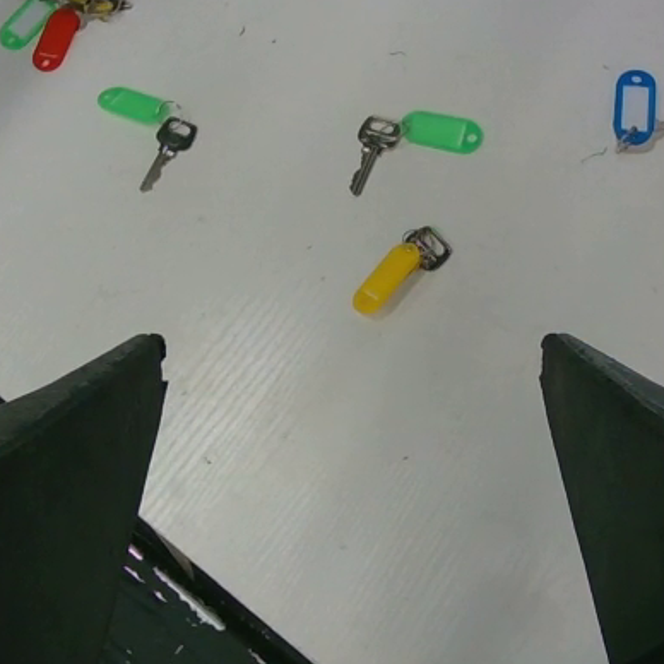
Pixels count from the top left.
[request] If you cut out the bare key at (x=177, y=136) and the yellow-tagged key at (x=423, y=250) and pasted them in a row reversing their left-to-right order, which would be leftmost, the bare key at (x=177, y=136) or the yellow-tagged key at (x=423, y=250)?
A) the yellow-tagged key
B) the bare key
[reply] A) the yellow-tagged key
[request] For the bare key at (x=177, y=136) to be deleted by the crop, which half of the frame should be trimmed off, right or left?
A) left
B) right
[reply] A) left
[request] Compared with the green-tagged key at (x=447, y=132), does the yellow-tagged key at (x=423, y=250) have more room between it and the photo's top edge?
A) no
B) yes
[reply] B) yes
